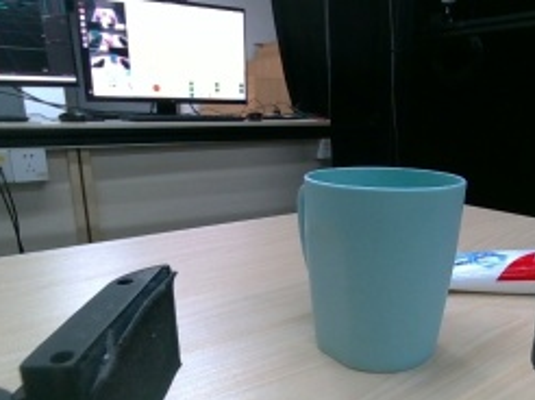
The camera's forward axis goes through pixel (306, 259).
The camera defines the axes x right, y down, z forward. What's the position of the teal cup relative to it in centimeters? Answer: (3.5, -2.2, 22.0)
